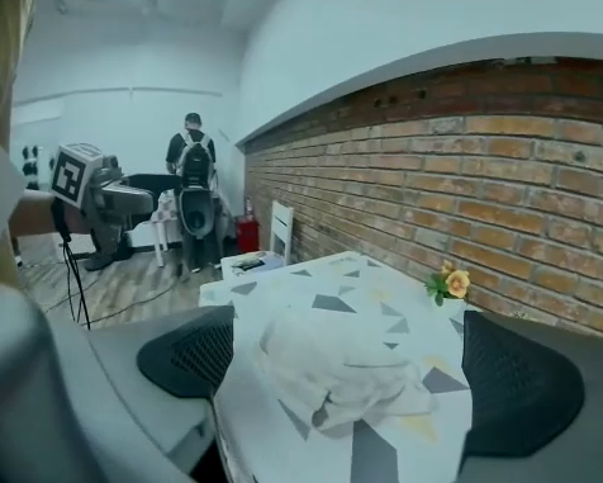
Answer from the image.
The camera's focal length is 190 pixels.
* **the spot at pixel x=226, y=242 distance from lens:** 2497 mm.
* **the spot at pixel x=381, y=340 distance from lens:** 361 mm.
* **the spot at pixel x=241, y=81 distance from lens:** 2010 mm.
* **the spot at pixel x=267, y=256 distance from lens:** 1455 mm.
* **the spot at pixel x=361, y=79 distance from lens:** 485 mm.
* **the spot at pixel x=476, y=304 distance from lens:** 388 mm.
